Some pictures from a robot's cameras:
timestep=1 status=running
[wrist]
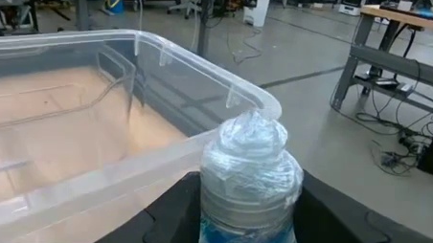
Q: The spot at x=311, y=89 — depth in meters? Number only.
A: 2.84
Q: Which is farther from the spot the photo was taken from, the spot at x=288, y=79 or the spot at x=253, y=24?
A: spot at x=253, y=24
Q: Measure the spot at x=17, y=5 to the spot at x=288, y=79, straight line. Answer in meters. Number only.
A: 2.22
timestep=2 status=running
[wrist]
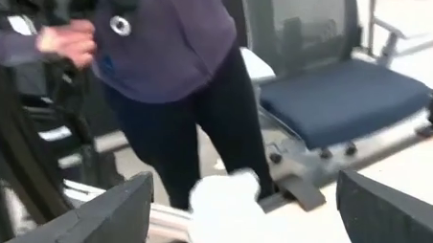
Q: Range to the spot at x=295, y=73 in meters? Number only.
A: 1.25
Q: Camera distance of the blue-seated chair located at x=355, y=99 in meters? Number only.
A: 0.99
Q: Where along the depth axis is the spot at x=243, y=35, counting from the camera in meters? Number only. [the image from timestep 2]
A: 1.16
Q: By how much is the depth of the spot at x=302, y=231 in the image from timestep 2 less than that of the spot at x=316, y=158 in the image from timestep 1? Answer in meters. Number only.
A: 1.61
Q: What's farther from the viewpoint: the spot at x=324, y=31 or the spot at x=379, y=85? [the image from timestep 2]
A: spot at x=324, y=31
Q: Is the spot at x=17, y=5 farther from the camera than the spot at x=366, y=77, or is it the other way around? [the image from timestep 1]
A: spot at x=366, y=77
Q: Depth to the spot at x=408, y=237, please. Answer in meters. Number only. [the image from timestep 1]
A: 0.06
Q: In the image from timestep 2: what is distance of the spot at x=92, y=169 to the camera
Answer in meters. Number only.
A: 0.39
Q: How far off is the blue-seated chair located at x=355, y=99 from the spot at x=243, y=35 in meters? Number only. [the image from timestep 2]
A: 0.45
